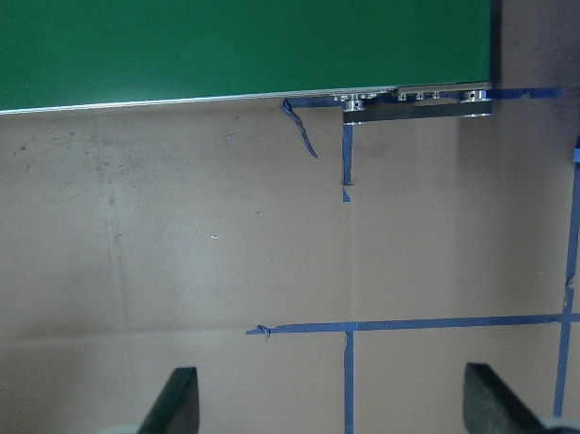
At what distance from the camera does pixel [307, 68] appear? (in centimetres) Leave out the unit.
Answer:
36.2
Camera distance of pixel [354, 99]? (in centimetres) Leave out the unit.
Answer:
38.5
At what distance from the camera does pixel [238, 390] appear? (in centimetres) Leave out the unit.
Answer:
49.4
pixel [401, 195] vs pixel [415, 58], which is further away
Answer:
pixel [401, 195]
